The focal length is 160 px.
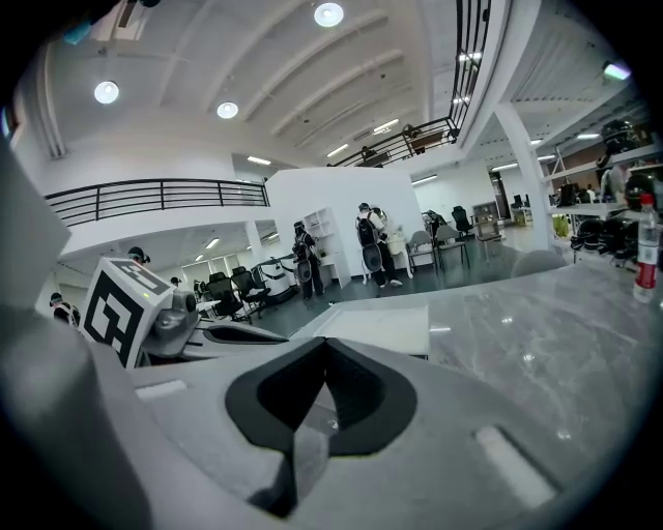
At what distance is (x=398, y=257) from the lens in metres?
2.997

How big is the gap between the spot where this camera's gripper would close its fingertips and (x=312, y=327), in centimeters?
49.9

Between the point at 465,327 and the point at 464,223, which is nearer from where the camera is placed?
the point at 465,327

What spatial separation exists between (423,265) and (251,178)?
6.006 m

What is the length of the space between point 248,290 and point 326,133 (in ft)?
22.271

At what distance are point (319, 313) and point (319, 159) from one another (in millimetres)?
6924

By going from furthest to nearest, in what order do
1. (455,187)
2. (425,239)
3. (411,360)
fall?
(455,187) > (425,239) > (411,360)

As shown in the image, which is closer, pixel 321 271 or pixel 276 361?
pixel 276 361

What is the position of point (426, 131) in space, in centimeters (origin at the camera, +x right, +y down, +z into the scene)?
(287.3, -387.7, 342.1)

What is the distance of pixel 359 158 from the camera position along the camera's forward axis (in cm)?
462.9

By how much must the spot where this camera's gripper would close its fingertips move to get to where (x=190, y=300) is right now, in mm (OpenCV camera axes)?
(-141, -12, 24)

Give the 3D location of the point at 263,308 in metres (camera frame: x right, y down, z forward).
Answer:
(-1.590, 1.138, 3.507)

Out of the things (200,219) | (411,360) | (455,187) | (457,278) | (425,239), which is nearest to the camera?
(411,360)

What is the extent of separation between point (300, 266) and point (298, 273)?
164mm

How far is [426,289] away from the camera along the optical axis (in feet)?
6.836

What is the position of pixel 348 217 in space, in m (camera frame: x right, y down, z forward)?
(0.427, -1.007, 3.499)

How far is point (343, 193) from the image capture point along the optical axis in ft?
11.231

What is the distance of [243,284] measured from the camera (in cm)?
320.8

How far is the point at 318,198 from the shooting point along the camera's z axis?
12.288 ft

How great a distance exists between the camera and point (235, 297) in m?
2.968

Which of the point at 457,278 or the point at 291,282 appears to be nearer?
the point at 457,278

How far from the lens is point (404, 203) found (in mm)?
2869

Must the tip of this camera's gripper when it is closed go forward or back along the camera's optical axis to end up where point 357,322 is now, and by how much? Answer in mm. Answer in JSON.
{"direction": "forward", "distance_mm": 262}

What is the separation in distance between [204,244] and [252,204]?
2.253 metres

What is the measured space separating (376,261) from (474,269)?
169.0cm

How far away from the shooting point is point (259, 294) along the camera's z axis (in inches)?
128.02

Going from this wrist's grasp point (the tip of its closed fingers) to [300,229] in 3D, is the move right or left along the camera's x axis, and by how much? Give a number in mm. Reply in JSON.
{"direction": "left", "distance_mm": 610}
